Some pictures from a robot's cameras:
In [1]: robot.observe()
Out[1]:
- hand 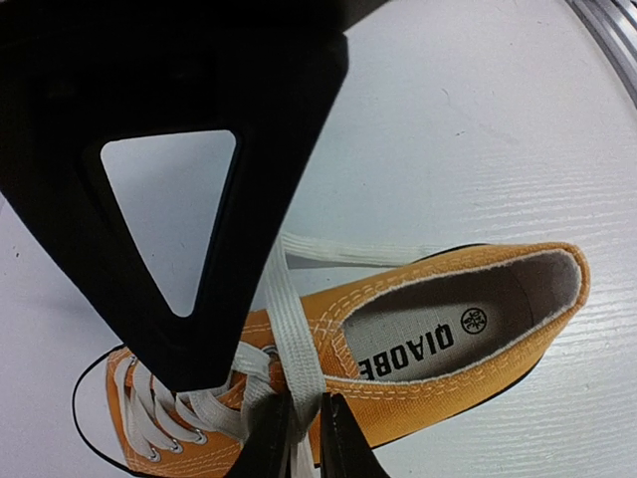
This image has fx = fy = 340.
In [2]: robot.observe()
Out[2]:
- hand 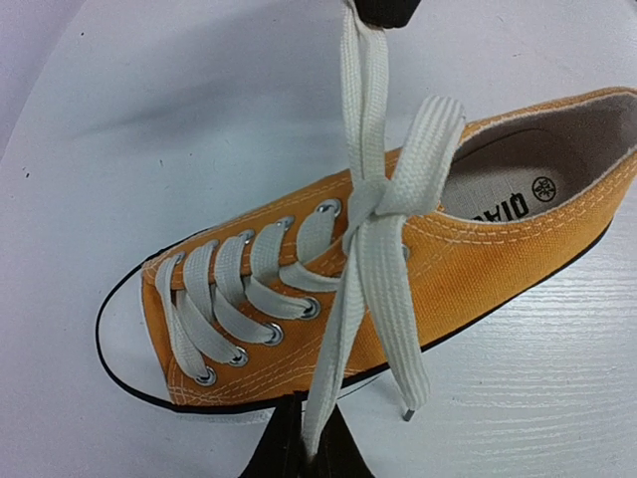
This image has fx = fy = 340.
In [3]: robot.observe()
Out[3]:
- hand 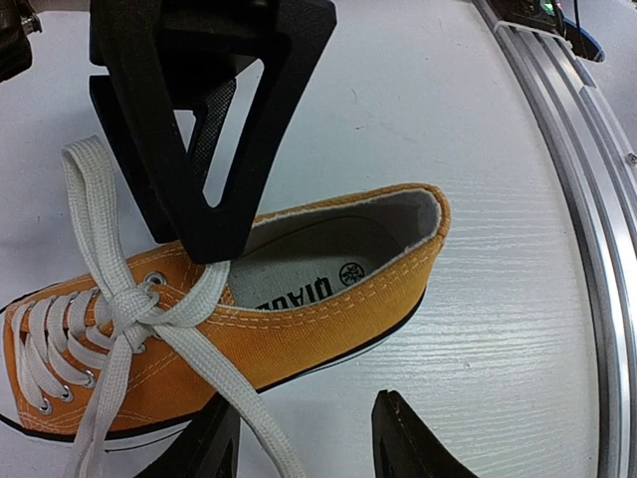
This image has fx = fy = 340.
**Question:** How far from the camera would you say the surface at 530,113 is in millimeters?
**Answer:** around 222 mm

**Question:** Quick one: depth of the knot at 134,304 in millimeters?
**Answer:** around 88 mm

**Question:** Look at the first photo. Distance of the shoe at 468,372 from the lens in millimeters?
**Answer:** around 90 mm

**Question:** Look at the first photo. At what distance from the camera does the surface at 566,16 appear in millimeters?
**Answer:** around 193 mm

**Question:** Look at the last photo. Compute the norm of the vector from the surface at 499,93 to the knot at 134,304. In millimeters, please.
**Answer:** around 282 mm

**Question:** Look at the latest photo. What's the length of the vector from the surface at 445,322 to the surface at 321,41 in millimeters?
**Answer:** around 141 mm

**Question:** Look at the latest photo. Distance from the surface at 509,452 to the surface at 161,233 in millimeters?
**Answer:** around 200 mm

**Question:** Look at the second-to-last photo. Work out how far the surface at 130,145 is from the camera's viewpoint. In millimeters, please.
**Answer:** around 223 mm

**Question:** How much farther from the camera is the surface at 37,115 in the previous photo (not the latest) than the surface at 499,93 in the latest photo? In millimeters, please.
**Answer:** 73 mm

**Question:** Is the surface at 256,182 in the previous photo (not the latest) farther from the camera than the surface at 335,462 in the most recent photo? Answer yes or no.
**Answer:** yes

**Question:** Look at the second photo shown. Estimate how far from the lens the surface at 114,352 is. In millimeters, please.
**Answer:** around 127 mm

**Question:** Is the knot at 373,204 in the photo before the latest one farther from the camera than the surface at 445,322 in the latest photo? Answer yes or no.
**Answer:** no

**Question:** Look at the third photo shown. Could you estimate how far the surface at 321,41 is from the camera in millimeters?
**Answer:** around 85 mm

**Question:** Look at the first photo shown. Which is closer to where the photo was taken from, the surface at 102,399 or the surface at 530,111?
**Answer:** the surface at 102,399

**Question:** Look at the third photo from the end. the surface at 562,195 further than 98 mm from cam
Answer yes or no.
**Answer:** yes

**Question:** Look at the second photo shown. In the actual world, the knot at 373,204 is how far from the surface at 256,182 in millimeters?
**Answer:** around 116 mm

